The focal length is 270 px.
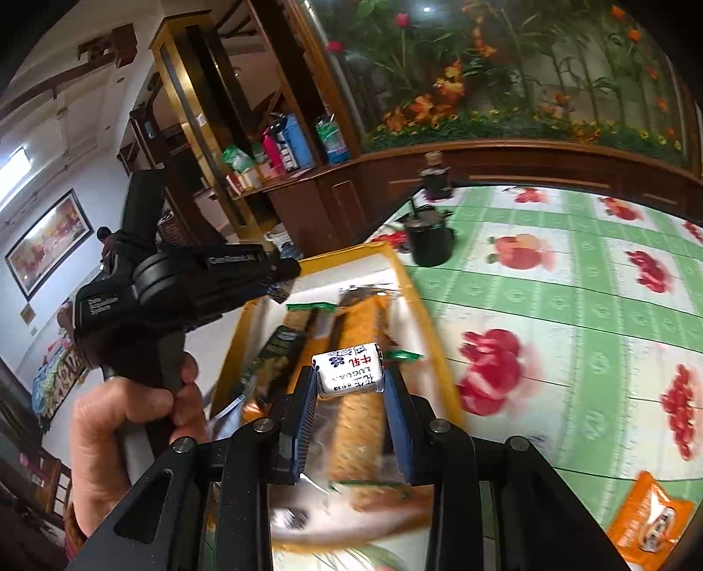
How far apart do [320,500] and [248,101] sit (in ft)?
7.90

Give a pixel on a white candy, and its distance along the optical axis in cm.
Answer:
[349, 373], 11.9 cm

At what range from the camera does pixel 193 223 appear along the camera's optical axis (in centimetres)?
313.2

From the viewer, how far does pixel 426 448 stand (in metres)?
0.07

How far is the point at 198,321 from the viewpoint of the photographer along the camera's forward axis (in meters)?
0.15

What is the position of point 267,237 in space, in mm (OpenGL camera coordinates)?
(-618, 512, -1999)

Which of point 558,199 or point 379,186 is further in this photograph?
point 379,186

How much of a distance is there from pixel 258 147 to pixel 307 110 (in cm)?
67.7

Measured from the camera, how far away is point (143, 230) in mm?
116

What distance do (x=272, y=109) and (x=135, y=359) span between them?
6.516 ft

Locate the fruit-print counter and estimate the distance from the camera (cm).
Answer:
(571, 281), 22.4 cm

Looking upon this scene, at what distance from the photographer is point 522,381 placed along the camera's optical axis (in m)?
0.18

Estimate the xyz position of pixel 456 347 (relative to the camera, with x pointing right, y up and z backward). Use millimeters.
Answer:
(99, -40, -228)

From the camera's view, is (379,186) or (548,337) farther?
(379,186)

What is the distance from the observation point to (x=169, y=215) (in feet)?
10.57

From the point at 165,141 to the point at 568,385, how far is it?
164.81 inches

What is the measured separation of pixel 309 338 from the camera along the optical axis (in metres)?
0.23

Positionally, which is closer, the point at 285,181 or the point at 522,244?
the point at 522,244

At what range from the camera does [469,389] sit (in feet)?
0.63
